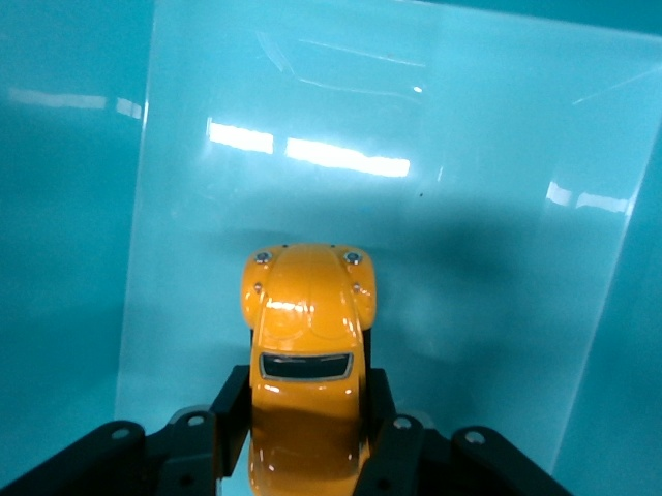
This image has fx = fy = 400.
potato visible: false
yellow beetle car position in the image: 306,350
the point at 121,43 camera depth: 16.5 centimeters
